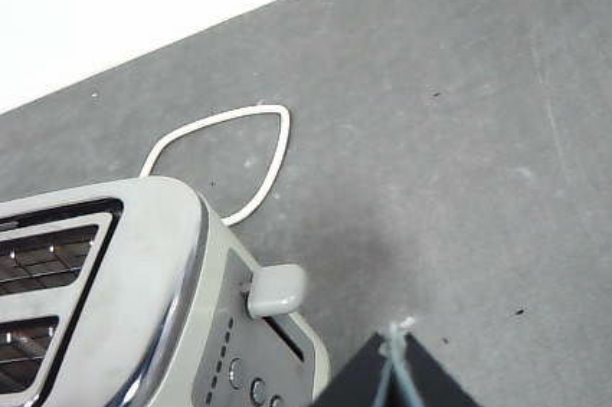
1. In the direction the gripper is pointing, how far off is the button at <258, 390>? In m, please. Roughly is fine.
0.15 m along the approach axis.
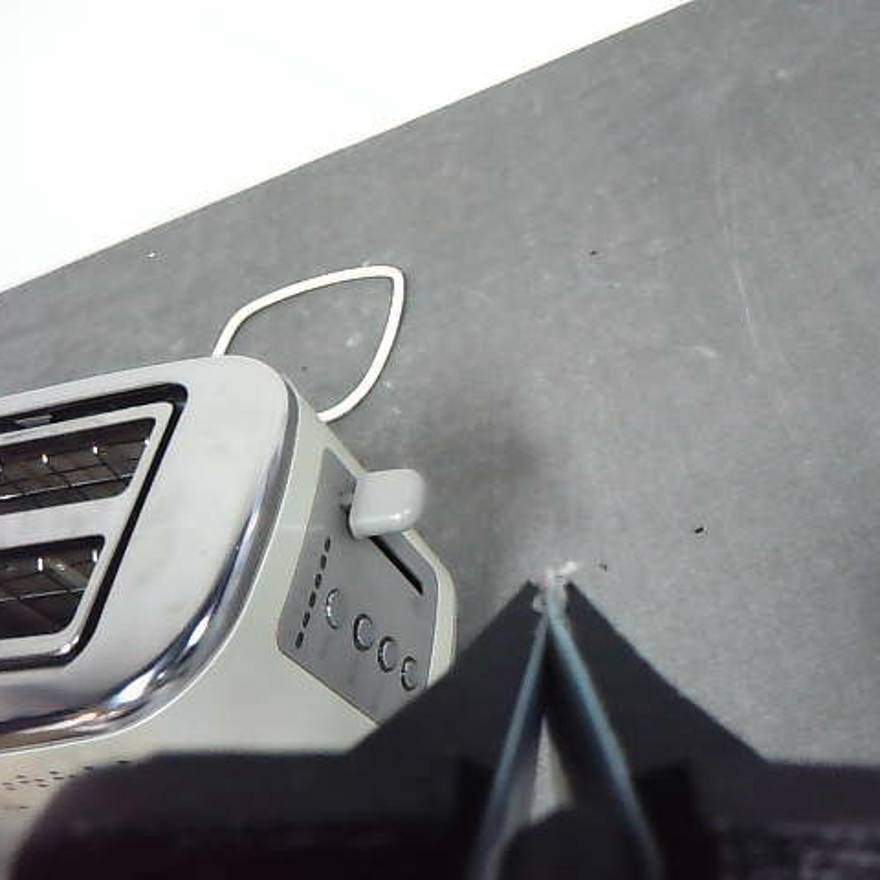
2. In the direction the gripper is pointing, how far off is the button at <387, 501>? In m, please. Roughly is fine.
0.18 m along the approach axis.
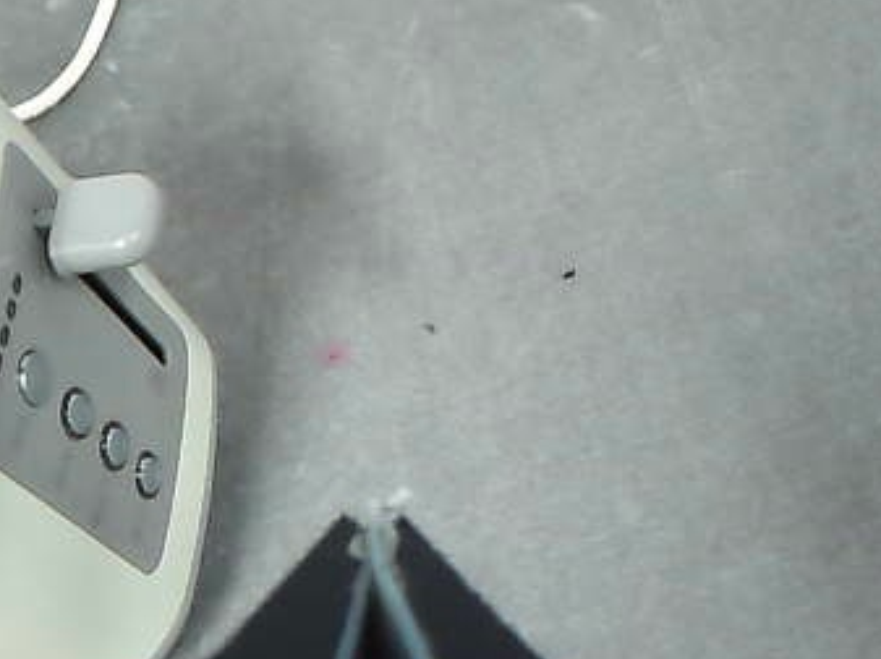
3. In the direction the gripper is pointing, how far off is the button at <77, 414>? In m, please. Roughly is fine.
0.17 m along the approach axis.
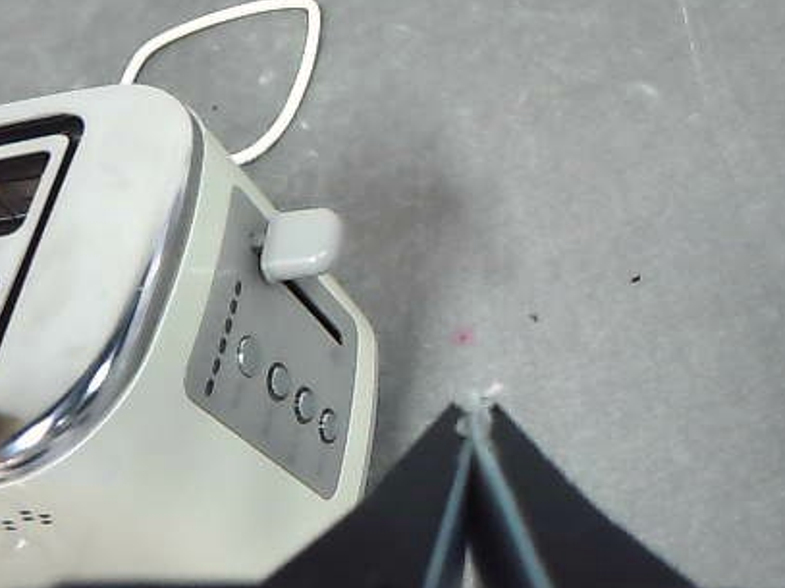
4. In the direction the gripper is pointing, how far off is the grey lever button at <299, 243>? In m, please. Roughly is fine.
0.18 m along the approach axis.
